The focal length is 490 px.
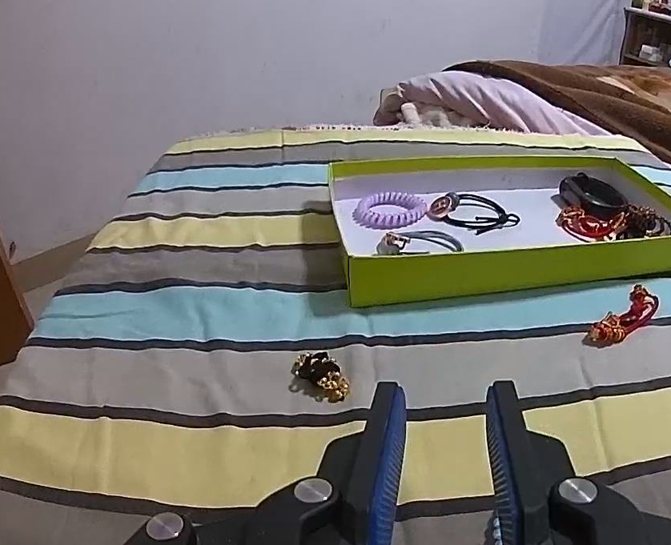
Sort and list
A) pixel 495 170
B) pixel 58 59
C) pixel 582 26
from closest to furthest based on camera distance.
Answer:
pixel 495 170 < pixel 58 59 < pixel 582 26

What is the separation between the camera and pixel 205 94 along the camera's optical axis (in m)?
1.285

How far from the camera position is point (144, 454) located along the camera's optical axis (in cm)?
20.9

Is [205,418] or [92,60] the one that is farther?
[92,60]

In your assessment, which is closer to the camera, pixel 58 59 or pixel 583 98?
pixel 583 98

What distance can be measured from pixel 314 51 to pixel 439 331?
4.284ft

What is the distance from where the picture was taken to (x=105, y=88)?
1.135 m

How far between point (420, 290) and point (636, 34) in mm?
2618

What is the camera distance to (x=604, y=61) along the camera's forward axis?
2.073 meters

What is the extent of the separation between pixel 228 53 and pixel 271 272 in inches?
44.75

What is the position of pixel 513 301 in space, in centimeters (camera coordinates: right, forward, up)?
(11.0, 29.1, -1.8)

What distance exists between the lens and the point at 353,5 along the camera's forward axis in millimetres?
1347

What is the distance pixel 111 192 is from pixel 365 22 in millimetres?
908

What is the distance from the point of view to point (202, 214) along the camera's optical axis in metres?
0.399

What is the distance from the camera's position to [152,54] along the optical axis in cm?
115.3

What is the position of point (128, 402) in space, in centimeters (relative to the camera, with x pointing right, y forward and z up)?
(-11.1, 23.6, -6.6)

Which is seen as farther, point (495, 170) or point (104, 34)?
point (104, 34)

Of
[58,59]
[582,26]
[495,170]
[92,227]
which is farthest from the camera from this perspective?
[582,26]

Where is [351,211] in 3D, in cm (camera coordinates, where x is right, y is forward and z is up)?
(1.3, 39.4, 4.8)

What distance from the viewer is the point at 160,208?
413 millimetres

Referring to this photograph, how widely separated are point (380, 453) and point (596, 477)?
147 mm

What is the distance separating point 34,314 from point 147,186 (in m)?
0.916

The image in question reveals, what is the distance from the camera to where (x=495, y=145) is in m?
0.519
